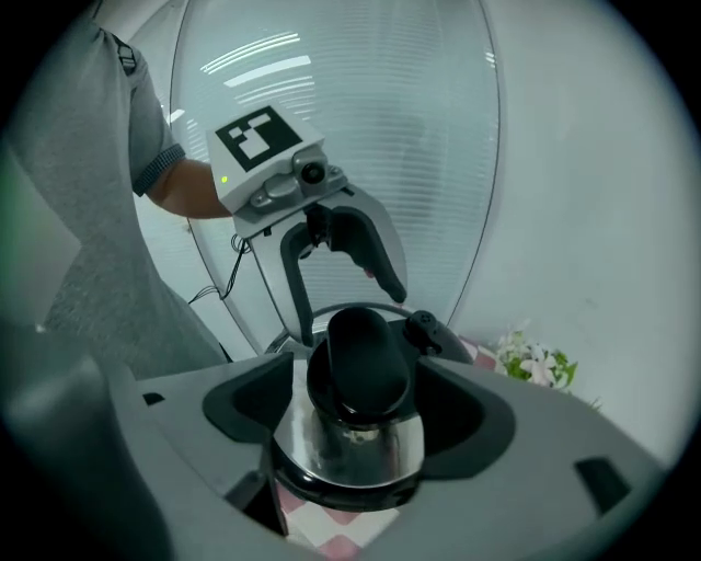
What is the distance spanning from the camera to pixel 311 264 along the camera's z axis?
540 millimetres

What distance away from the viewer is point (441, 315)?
630 millimetres

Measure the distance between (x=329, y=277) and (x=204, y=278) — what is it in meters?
0.664

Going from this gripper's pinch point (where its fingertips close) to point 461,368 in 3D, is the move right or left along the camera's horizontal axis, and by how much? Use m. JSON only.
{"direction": "right", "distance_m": 0.045}

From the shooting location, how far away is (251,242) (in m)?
0.123

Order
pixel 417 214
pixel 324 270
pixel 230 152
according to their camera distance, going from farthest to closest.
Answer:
1. pixel 324 270
2. pixel 417 214
3. pixel 230 152

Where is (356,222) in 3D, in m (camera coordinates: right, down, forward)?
(0.005, -0.048, 0.140)

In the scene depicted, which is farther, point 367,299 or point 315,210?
point 367,299

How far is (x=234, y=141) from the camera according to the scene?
0.103 metres

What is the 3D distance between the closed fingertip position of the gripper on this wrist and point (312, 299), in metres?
0.532

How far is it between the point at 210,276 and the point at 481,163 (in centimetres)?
113.3

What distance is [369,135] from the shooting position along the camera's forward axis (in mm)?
335

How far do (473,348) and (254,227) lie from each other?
55.4 cm

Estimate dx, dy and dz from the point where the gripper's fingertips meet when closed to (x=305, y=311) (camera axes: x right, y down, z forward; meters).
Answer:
(-0.028, -0.027, 0.015)

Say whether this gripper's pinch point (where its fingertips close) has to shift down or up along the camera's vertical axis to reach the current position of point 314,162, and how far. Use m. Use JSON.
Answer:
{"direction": "up", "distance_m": 0.146}

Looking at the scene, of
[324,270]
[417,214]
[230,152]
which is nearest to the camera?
[230,152]

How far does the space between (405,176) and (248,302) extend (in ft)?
2.706

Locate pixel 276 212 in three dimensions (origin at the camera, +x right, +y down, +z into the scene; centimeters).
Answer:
(-6.3, -5.6, 12.8)

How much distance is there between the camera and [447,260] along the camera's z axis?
1.646ft

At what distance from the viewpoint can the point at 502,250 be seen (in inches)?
17.55

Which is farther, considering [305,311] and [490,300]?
[490,300]

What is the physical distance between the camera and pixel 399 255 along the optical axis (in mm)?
134

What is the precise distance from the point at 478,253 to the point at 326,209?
1.829 feet

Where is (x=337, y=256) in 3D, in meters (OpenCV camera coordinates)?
(-0.042, -0.067, 0.520)

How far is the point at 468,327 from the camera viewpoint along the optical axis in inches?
25.75

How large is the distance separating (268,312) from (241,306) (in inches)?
6.23
